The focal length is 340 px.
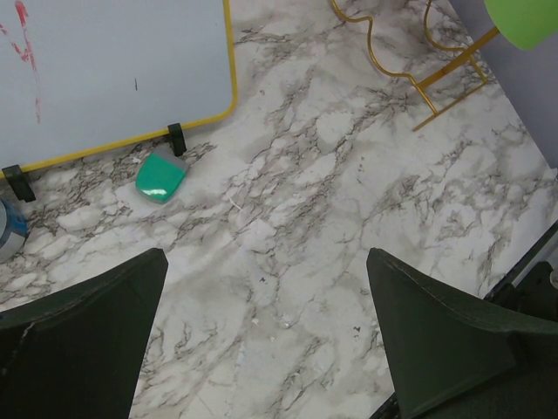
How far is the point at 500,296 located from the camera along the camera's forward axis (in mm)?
523

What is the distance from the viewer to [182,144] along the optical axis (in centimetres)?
36.8

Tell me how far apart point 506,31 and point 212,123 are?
1.102 ft

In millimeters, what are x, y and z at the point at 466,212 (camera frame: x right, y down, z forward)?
(293, -2, 537)

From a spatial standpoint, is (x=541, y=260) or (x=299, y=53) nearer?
(x=299, y=53)

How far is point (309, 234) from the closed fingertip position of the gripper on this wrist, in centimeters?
28.7

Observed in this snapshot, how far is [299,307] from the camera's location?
0.408m

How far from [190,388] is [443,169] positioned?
47.0 centimetres

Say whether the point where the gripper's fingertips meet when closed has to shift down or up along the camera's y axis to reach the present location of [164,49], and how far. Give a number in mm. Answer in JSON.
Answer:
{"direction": "up", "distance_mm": 174}

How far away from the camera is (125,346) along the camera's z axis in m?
0.111

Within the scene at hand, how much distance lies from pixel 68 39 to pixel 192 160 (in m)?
0.163

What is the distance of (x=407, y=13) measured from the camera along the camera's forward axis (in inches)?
23.30

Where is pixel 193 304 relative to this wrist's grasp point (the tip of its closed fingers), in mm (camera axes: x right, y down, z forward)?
(-88, 78, 218)

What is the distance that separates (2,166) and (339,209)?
364 mm

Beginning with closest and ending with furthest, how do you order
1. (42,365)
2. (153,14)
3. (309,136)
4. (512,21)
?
(42,365), (153,14), (512,21), (309,136)

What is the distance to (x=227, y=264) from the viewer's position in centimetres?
38.9

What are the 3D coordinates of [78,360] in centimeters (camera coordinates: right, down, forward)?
(-5.2, 3.7, 8.6)

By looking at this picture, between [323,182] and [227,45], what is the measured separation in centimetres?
20.3

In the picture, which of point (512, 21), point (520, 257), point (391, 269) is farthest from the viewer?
point (520, 257)

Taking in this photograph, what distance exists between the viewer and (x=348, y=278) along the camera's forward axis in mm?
439

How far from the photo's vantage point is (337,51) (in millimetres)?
516

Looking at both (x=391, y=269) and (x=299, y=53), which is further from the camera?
(x=299, y=53)

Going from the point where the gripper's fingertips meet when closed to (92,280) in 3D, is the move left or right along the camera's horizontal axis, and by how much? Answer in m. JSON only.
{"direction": "left", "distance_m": 0.052}

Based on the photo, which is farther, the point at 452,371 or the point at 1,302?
the point at 1,302

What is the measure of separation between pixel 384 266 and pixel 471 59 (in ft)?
2.151

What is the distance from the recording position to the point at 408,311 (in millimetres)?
104

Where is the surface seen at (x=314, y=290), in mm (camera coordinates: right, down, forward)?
(40, 94, 419)
